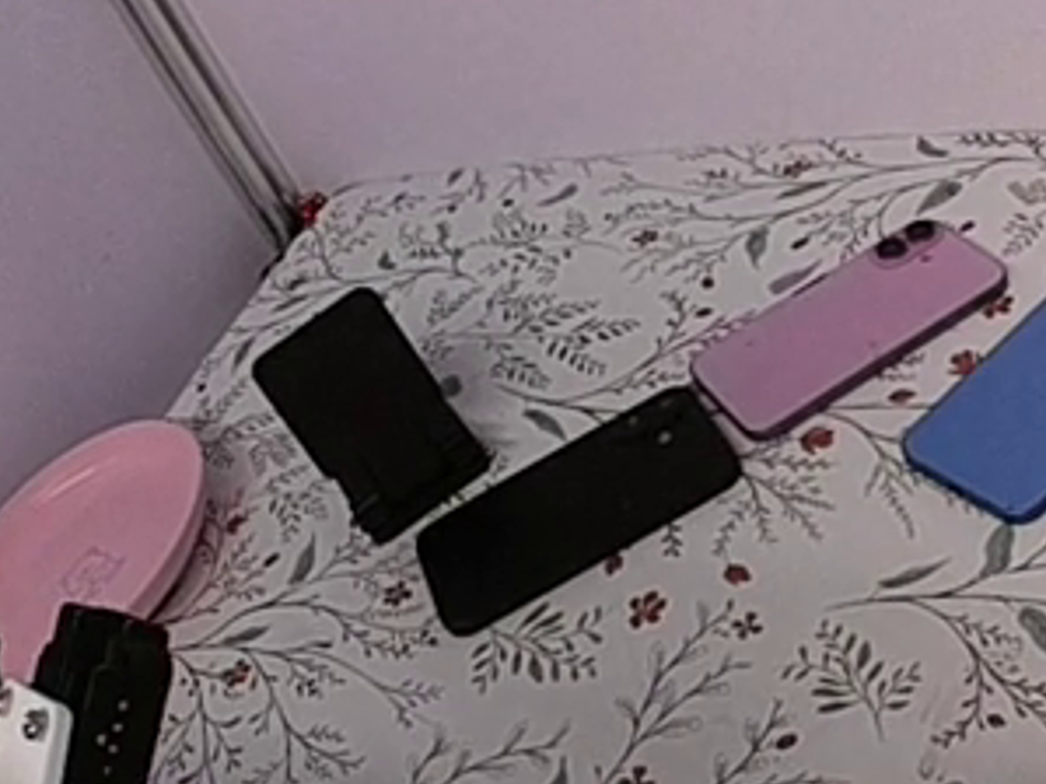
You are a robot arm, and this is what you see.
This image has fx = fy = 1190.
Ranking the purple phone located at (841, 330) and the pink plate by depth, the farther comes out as the pink plate.
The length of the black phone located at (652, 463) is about 5.8 inches.
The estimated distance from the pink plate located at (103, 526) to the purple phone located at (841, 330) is 17.1 inches.
